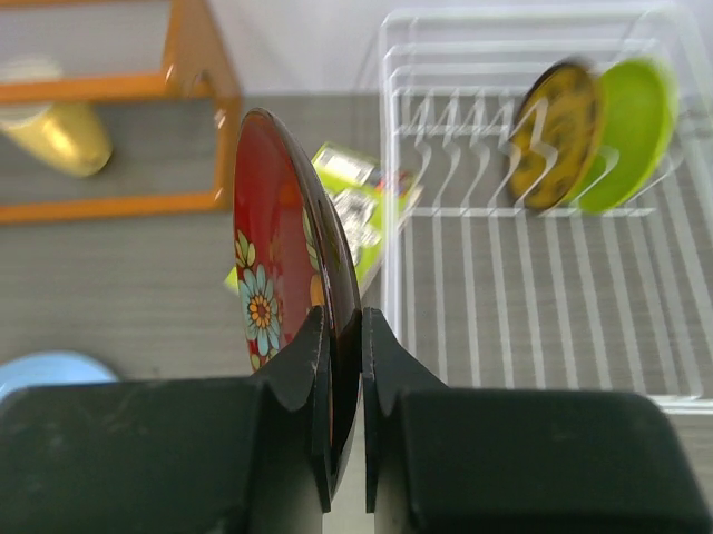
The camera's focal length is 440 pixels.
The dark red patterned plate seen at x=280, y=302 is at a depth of 8.5 inches.
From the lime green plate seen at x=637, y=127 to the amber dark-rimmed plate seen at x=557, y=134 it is 2.7 inches.
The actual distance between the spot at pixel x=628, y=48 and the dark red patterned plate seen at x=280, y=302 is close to 20.4 inches.
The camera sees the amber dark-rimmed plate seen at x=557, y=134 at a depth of 17.1 inches.
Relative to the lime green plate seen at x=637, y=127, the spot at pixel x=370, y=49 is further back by 4.0 inches.
